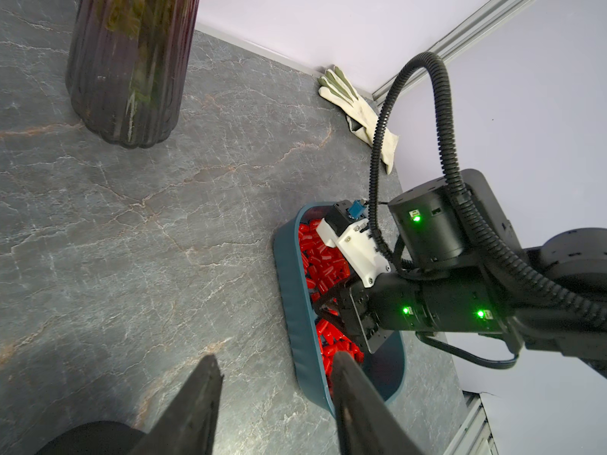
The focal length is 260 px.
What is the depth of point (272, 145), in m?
0.408
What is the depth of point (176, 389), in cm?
24.7
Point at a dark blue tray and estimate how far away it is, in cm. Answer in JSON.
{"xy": [383, 365], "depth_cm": 36.9}
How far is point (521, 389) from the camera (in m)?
0.535
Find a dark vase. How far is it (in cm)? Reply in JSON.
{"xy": [132, 36], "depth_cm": 18.7}
